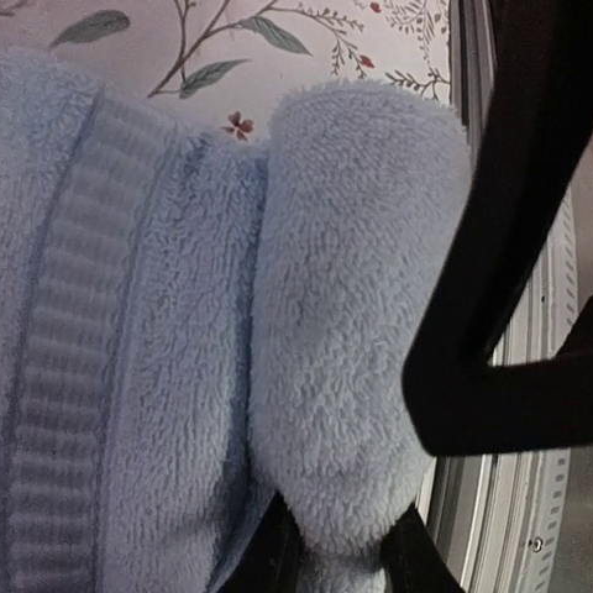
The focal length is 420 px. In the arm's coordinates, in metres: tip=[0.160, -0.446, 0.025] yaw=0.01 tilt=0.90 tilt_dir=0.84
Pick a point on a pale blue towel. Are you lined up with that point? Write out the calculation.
Pale blue towel: at (185, 311)
Going straight down, the gripper lands at: (282, 480)
Error right in the picture ~ -0.035 m
Error up in the picture ~ 0.045 m
Picture right, in the arm's axes = (cos(yaw), sin(yaw)) = (cos(0.01), sin(0.01)) = (1.000, 0.010)
Picture up, in the arm's axes = (-sin(yaw), cos(yaw)) = (-0.010, 1.000)
Move = error right * picture right + error up * picture up = -0.035 * (1.000, 0.010) + 0.045 * (-0.010, 1.000) = (-0.035, 0.045) m
Target = tip + move = (0.160, -0.446) + (-0.035, 0.045) = (0.125, -0.401) m
Distance to move = sqrt((-0.035)**2 + 0.045**2) = 0.057 m
Lined up (within 0.02 m)? 0.057 >= 0.02, so no
